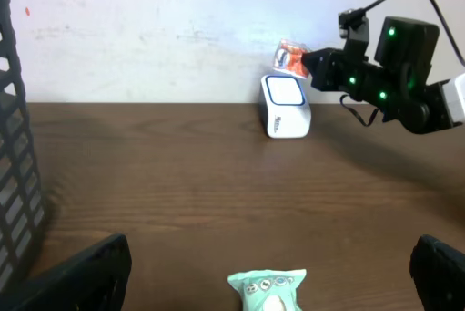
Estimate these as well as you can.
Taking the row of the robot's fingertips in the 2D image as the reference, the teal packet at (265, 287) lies below it.
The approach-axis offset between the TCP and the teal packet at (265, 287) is 14 cm.
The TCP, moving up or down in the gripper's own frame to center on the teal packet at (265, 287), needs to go 19 cm down.
